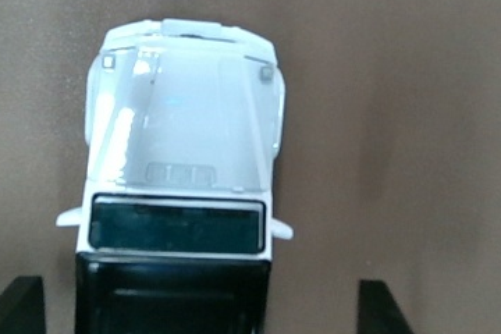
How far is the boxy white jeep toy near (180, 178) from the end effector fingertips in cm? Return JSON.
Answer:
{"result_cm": 5.2}
